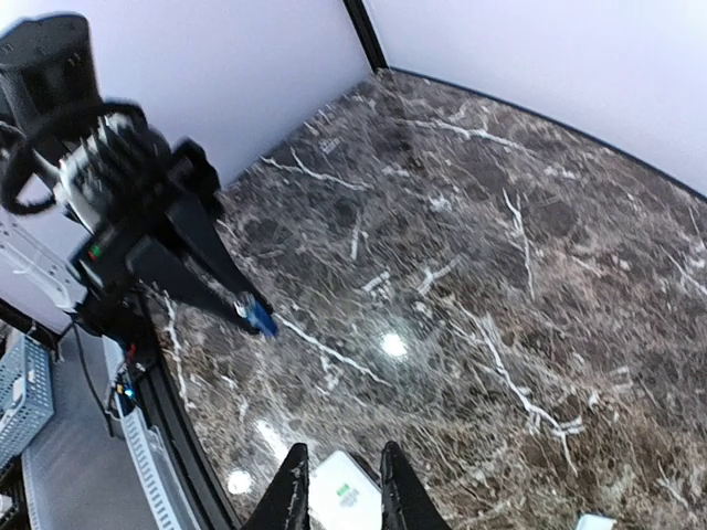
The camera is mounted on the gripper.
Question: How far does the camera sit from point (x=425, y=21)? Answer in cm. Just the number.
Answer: 61

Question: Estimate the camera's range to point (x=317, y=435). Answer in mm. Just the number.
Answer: 394

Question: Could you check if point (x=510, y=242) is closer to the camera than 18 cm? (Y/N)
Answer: N

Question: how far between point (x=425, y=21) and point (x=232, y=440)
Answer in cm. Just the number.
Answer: 77

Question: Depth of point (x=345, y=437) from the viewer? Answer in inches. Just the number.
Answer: 15

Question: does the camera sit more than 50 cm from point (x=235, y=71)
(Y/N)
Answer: Y

